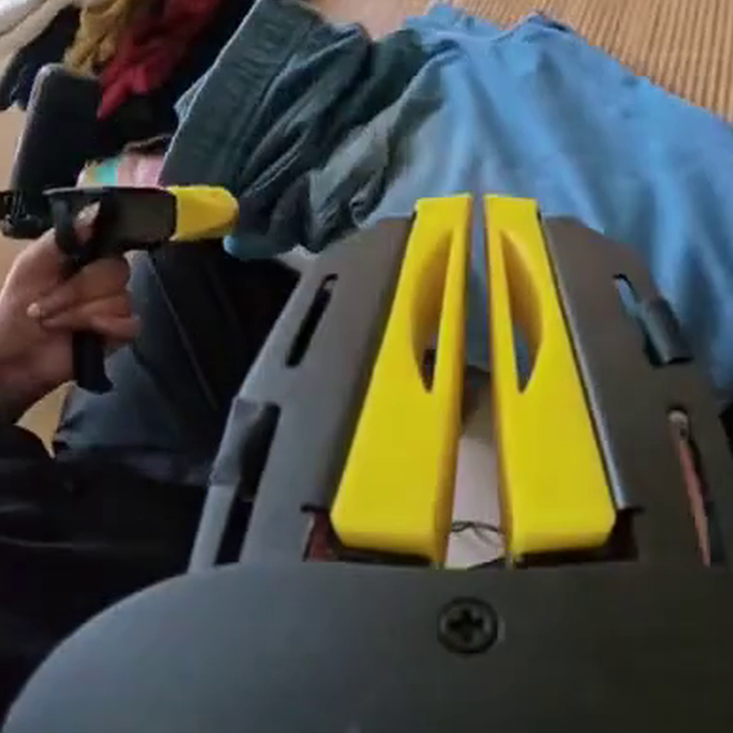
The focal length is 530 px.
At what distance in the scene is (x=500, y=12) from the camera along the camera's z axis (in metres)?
0.454

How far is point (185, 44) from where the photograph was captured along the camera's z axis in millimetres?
654

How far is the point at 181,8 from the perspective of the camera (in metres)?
0.616

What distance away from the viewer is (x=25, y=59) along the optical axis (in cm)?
70.7

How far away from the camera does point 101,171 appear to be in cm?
86.8

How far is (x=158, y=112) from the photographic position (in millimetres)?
703

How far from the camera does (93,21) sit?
59.7 cm
